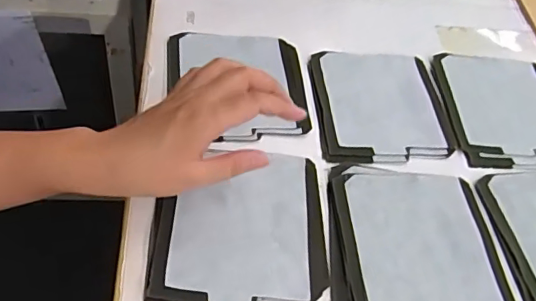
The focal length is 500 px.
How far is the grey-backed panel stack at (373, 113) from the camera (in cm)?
49.1
